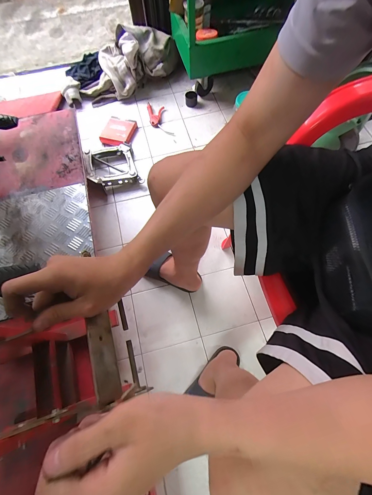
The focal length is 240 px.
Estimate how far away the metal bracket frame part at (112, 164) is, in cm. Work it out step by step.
Opposite edges: (86, 173), (135, 163)
Physical span ~ 21.0 cm
Apparent span = sqrt((135 - 86)**2 + (173 - 163)**2) = 50 px
Depth = focal length * physical span / apparent span = 240 * 21.0 / 50 = 100.8 cm
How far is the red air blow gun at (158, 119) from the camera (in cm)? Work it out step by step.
Opposite edges: (148, 102), (175, 136)
Physical span ~ 20.7 cm
Apparent span = sqrt((175 - 148)**2 + (136 - 102)**2) = 43 px
Depth = focal length * physical span / apparent span = 240 * 20.7 / 43 = 115.5 cm
